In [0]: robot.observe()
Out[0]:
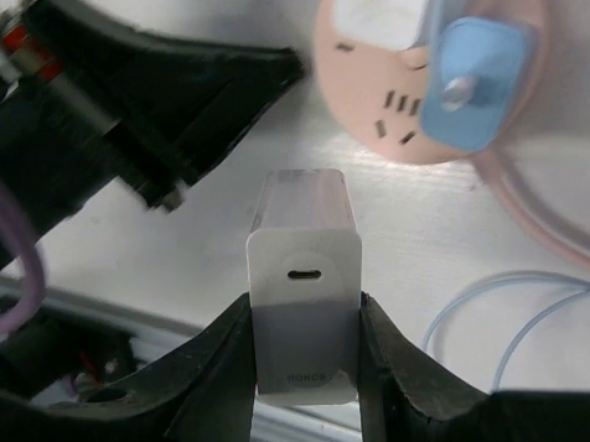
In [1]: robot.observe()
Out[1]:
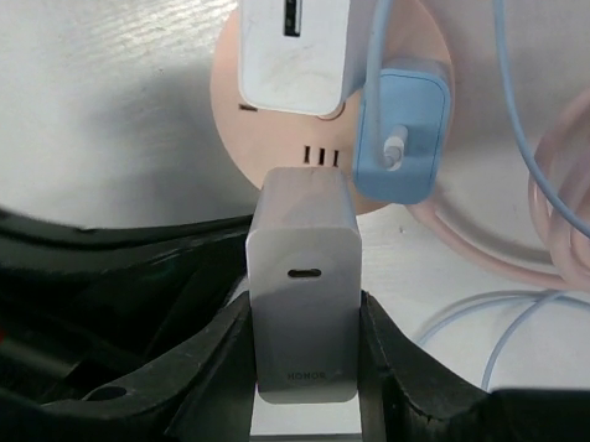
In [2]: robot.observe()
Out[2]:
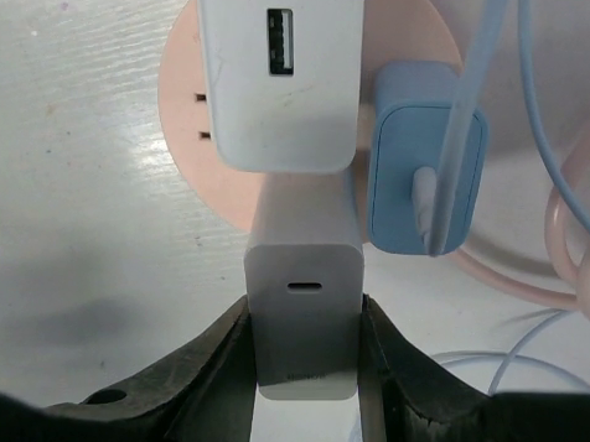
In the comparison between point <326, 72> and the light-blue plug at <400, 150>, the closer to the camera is point <326, 72>.
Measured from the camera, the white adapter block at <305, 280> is 4.7 inches away.
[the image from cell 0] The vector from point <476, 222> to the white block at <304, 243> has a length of 6.4 inches.
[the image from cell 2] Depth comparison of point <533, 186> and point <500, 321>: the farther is point <500, 321>.
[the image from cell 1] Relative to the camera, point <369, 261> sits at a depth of 9.9 inches.
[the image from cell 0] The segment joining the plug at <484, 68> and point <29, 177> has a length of 7.6 inches.
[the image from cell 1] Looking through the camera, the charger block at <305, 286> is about 4.8 inches away.
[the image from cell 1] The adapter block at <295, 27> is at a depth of 5.3 inches.
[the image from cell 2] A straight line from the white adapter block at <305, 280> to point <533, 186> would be 4.8 inches long.
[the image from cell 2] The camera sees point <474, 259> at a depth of 8.3 inches.
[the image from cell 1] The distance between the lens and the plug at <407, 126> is 6.0 inches.
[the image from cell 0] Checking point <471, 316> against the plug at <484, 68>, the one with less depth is the plug at <484, 68>.
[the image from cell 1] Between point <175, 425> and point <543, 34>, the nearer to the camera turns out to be point <175, 425>.
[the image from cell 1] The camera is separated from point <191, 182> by 10.3 inches.
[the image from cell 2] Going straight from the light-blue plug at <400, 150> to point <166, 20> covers 4.0 inches.
